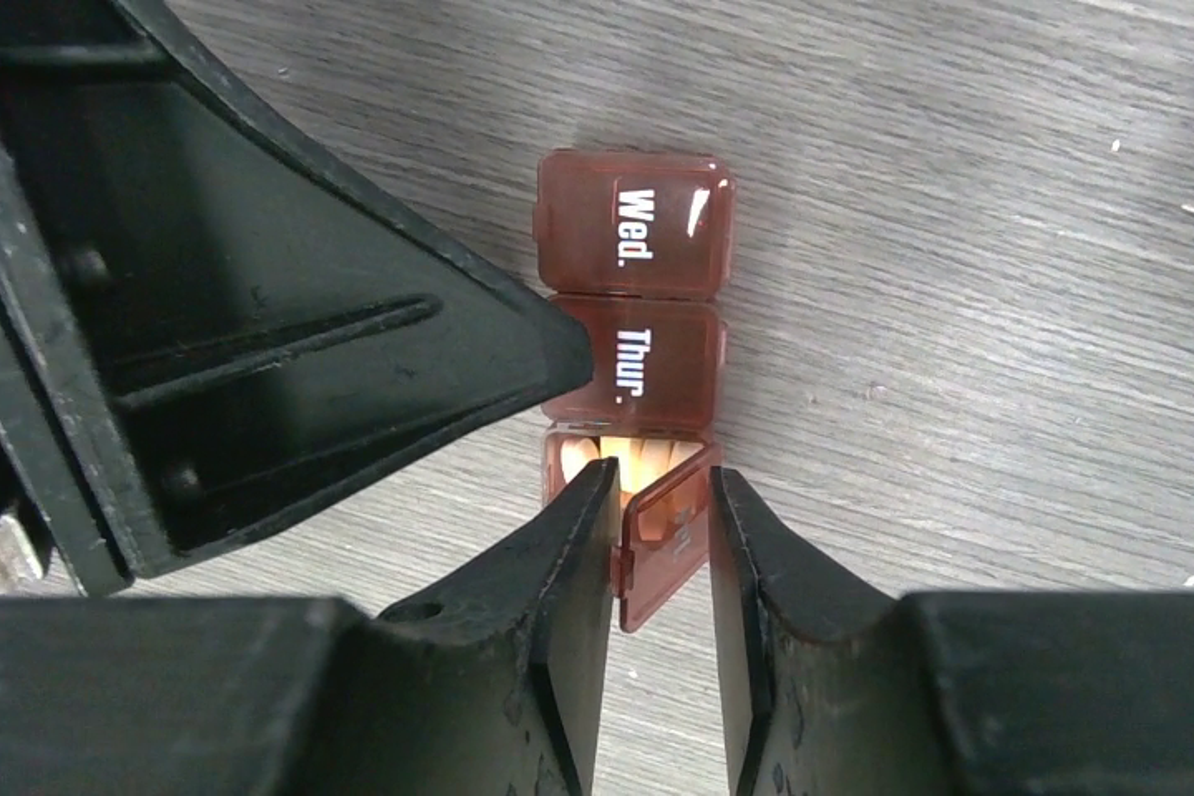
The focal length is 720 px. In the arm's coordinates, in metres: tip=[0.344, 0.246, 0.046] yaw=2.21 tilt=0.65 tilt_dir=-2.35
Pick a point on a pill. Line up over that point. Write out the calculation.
Pill: pixel (577, 448)
Going straight down, the gripper lands at: (657, 481)
Gap right in the image ≈ -0.019 m
Gap up in the image ≈ 0.004 m
Image right, in the arm's axes = (cos(yaw), sin(yaw)) = (cos(2.21), sin(2.21)) = (-0.597, 0.803)
Image up, in the arm's axes = (-sin(yaw), cos(yaw)) = (-0.803, -0.597)
Move = gap right × image right + gap up × image up = -0.019 × (-0.597, 0.803) + 0.004 × (-0.803, -0.597) = (0.008, -0.018) m
Target = tip + move = (0.344, 0.246) + (0.008, -0.018) = (0.352, 0.228) m
Length of the move = √(0.008² + (-0.018)²) = 0.01970 m
Lined up before moving (within 0.02 m)? 0.01970 < 0.02, so yes
